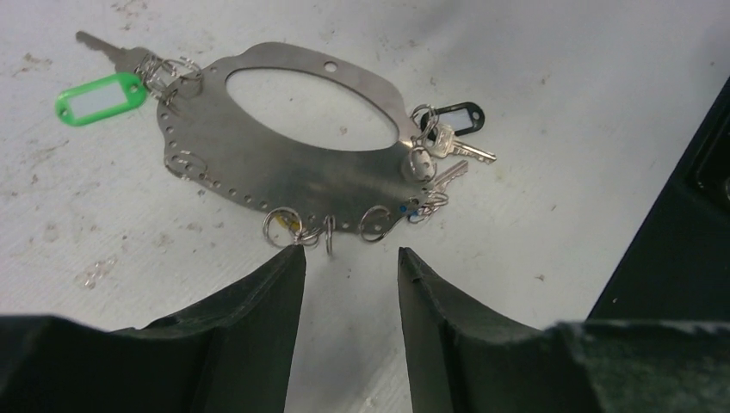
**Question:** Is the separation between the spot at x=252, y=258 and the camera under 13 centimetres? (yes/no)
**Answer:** no

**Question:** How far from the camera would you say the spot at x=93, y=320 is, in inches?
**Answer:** 7.2

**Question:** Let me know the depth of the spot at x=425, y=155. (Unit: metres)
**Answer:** 0.244

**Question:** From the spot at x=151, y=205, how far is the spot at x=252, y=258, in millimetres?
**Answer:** 64

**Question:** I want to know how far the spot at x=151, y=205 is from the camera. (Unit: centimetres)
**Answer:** 20.5

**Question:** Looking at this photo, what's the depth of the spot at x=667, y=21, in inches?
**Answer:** 12.9

